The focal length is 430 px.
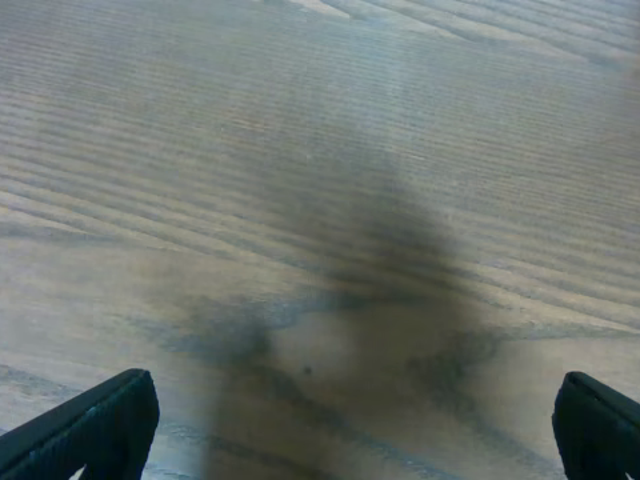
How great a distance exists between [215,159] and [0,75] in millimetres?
134

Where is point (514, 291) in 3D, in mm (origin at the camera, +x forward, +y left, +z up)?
(202, -94, -25)

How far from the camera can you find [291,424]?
17.7 centimetres

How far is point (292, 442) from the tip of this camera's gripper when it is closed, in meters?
0.09

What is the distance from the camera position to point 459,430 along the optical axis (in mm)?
175

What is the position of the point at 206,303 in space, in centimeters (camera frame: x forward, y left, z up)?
(19.8, 5.0, -2.8)

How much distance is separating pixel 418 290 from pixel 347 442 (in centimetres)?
7.3

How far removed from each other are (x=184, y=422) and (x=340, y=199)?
12.2 cm

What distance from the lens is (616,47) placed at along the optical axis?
27.6cm

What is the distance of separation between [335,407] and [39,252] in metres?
0.15

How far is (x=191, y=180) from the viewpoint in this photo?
22.5 cm

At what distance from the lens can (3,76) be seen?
0.828 ft

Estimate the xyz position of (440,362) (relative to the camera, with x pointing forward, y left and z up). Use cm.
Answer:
(18.7, -5.3, -5.4)

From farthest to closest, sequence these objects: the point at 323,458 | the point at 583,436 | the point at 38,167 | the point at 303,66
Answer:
the point at 303,66 > the point at 38,167 > the point at 323,458 > the point at 583,436

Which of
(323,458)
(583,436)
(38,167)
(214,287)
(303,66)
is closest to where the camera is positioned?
(583,436)

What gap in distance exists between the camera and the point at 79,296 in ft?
0.65

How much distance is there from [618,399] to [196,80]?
249 millimetres

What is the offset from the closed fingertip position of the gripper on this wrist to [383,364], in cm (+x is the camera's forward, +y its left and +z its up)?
(9.2, -2.1, -2.0)

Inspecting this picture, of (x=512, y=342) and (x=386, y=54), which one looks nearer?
(x=512, y=342)

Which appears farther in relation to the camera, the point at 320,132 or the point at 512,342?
the point at 320,132

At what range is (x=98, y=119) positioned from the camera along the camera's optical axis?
241mm

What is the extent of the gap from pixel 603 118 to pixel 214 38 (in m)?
0.24

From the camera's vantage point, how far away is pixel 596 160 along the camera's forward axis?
0.23 metres

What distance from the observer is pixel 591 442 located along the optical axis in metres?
0.08

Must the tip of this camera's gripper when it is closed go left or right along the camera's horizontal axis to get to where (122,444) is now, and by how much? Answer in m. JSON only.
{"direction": "left", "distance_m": 0.044}

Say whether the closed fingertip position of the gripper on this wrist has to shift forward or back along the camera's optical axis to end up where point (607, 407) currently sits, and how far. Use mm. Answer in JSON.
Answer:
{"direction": "back", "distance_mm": 22}

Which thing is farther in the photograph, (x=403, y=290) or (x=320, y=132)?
(x=320, y=132)
